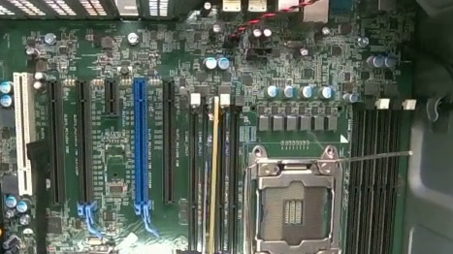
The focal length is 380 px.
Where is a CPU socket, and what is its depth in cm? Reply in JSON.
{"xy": [293, 195], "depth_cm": 29.5}
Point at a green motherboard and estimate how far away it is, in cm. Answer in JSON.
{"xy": [106, 71], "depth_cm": 27.9}
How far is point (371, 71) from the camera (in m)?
0.291
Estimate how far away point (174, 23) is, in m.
0.278
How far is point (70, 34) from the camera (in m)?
0.274
